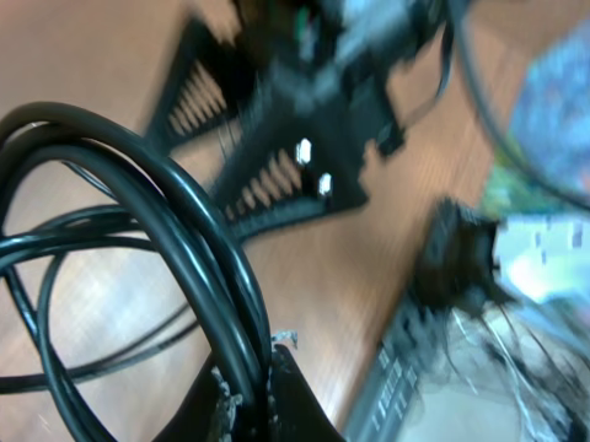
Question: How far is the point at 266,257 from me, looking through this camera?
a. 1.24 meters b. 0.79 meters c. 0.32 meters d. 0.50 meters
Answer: d. 0.50 meters

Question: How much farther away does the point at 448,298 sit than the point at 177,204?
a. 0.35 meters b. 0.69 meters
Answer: a. 0.35 meters

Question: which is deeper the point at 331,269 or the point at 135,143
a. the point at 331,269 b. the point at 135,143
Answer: a. the point at 331,269

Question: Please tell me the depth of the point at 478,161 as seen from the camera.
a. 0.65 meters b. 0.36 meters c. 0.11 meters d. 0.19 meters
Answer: a. 0.65 meters

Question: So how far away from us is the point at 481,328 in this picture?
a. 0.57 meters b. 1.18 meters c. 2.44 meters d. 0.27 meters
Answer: a. 0.57 meters

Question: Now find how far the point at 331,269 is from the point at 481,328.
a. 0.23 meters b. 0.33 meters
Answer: a. 0.23 meters

